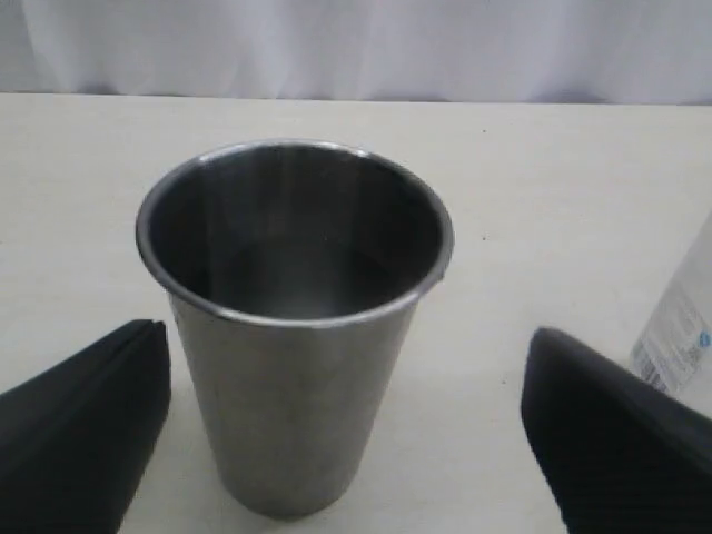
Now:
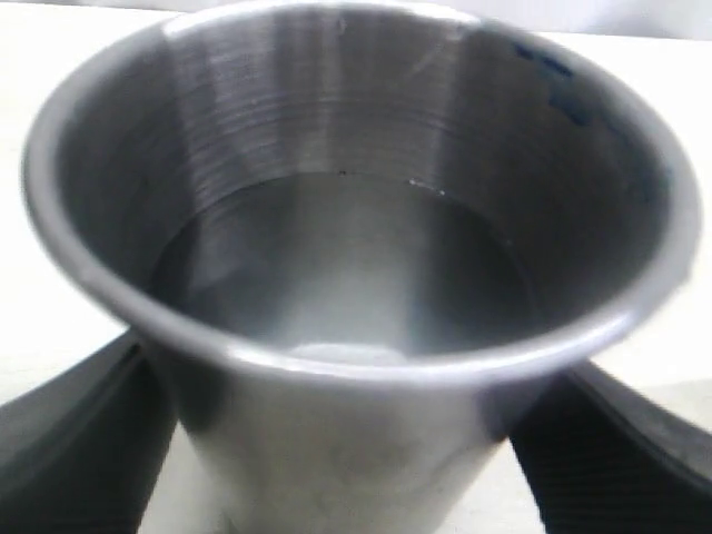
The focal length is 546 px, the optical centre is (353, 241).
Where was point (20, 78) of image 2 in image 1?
[79, 156]
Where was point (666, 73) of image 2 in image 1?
[598, 134]
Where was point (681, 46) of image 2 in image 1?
[615, 109]
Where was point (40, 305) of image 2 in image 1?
[108, 321]
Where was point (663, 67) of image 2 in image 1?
[596, 128]
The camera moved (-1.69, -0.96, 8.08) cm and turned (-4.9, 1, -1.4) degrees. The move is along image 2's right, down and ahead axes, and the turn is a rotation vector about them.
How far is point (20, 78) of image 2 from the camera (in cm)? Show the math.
In image 1: (79, 156)
Lens distortion: small
Corrected for the turn = (79, 156) rotated by (4.9, -1, 1.4) degrees = (65, 99)
Parallax in x = 65 - 20 = 45 px
Pixels from centre = 65 - 353 = -288 px
Depth = (focal length * move right - pixels from centre * move ahead) / parallax = (546 * (-1.69) - (-288) * 8.08) / 45 = (-922.74 - (-2327.04)) / 45 = 1404.3 / 45 = 31.2 cm
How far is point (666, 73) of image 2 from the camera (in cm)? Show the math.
In image 1: (598, 134)
Lens distortion: small
Corrected for the turn = (598, 134) rotated by (4.9, -1, 1.4) degrees = (595, 92)
Parallax in x = 595 - 666 = -71 px
Pixels from centre = 595 - 353 = 242 px
Depth = (focal length * move right - pixels from centre * move ahead) / parallax = (546 * (-1.69) - 242 * 8.08) / (-71) = (-922.74 - 1955.36) / (-71) = -2878.1 / (-71) = 40.5 cm
